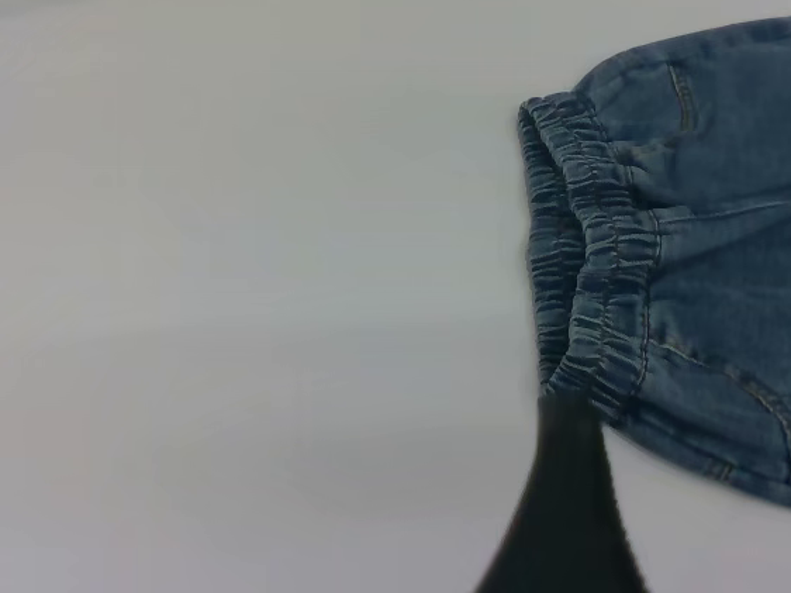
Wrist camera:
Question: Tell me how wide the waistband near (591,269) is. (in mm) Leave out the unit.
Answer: 75

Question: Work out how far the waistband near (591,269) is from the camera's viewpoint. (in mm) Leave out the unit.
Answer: 495

